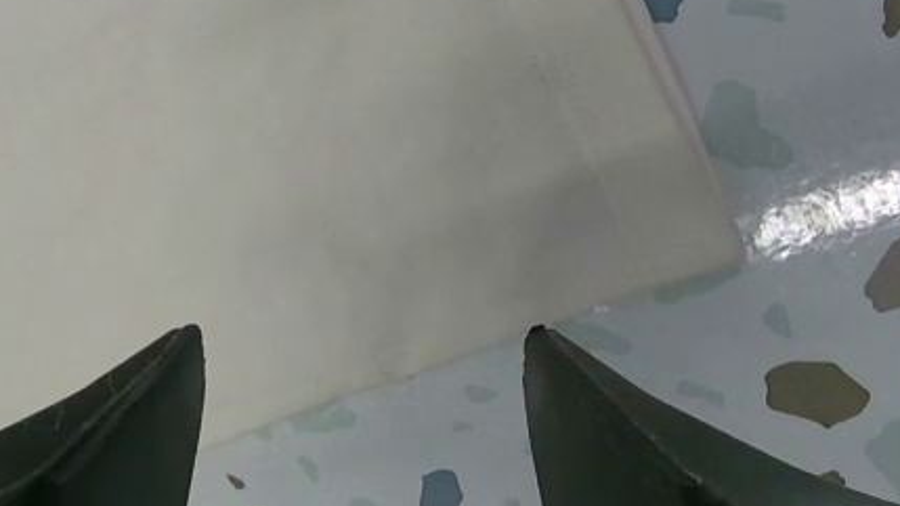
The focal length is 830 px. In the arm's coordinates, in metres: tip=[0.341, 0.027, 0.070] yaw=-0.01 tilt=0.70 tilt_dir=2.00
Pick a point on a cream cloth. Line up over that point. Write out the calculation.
Cream cloth: pixel (97, 38)
Where the gripper would land: (445, 265)
Error right in the image ≈ -0.095 m
Error up in the image ≈ 0.055 m
Image right, in the arm's axes = (cos(yaw), sin(yaw)) = (cos(-0.01), sin(-0.01)) = (1.000, -0.010)
Image up, in the arm's axes = (-sin(yaw), cos(yaw)) = (0.010, 1.000)
Move = error right * image right + error up * image up = -0.095 * (1.000, -0.010) + 0.055 * (0.010, 1.000) = (-0.094, 0.056) m
Goal = tip + move = (0.341, 0.027) + (-0.094, 0.056) = (0.247, 0.083) m
Distance to move = sqrt((-0.094)^2 + 0.056^2) = 0.109 m
Lined up before the move (within 0.02 m)? 0.109 >= 0.02, so no
